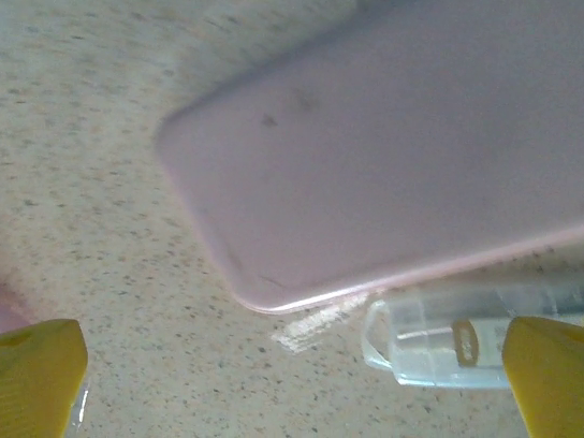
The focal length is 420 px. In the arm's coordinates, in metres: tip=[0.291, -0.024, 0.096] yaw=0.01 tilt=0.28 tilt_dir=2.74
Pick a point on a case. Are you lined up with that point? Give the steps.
Case: at (414, 159)
Spot straight below the gripper: (335, 227)
Offset right in the picture: about 0.025 m
Offset up in the picture: about 0.026 m
Picture right, in the arm's axes = (cos(yaw), sin(yaw)) = (cos(0.01), sin(0.01)) = (1.000, 0.010)
Picture up, in the arm's axes = (-sin(yaw), cos(yaw)) = (-0.010, 1.000)
Move = offset right * picture right + offset up * picture up = 0.025 * (1.000, 0.010) + 0.026 * (-0.010, 1.000) = (0.025, 0.026) m
New position = tip + move = (0.291, -0.024) + (0.025, 0.026) = (0.316, 0.002) m
Length of the move = sqrt(0.025^2 + 0.026^2) = 0.036 m
Lined up (within 0.02 m)? 0.036 >= 0.02, so no
